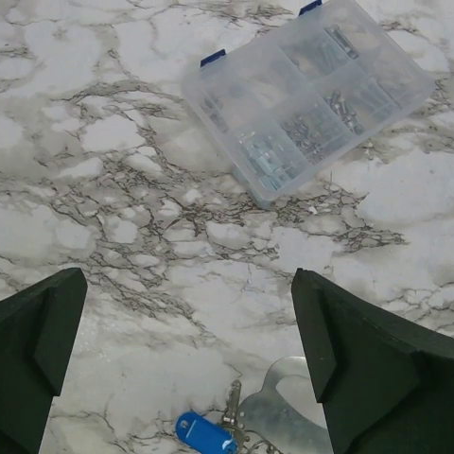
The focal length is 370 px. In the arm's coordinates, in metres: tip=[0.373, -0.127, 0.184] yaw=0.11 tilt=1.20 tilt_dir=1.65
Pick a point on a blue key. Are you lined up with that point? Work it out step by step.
Blue key: at (206, 437)
Where the gripper would land if lowered vertically: (180, 319)
Gap right in the image: about 0.020 m
Gap up in the image: about -0.088 m
Image right, in the arm's axes = (cos(yaw), sin(yaw)) = (cos(0.11), sin(0.11)) = (0.994, 0.110)
Image up, in the arm's axes = (-sin(yaw), cos(yaw)) = (-0.110, 0.994)
Move = gap right * image right + gap up * image up = 0.020 * (0.994, 0.110) + (-0.088) * (-0.110, 0.994) = (0.030, -0.085) m
Goal = tip + move = (0.373, -0.127) + (0.030, -0.085) = (0.403, -0.212) m
Distance to move = sqrt(0.030^2 + (-0.085)^2) = 0.090 m
Lined up (within 0.02 m)? 0.090 >= 0.02, so no
